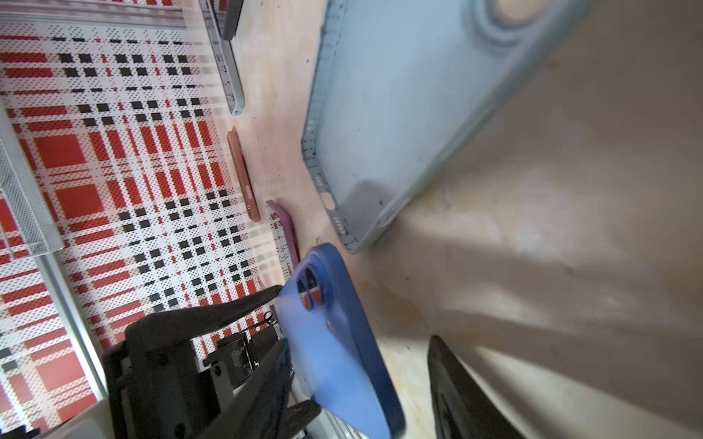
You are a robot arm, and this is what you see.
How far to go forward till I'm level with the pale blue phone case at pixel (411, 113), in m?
Roughly 0.021 m
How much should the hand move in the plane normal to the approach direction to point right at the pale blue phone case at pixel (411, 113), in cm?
1.9 cm to the right, 7.9 cm up
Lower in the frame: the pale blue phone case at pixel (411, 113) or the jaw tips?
The jaw tips
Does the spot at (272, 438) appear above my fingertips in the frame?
No
